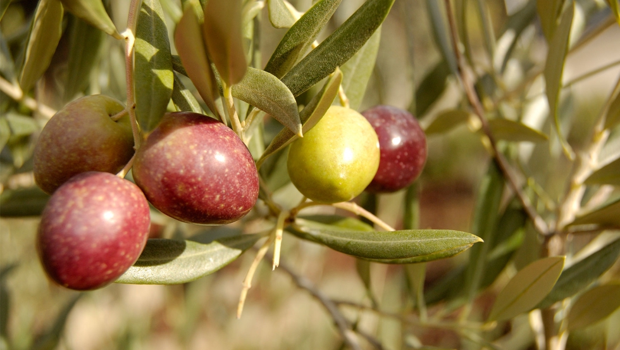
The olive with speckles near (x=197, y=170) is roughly 2.1 cm across.
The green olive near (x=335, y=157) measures 1.6 cm across.
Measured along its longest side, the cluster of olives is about 6.5 cm.
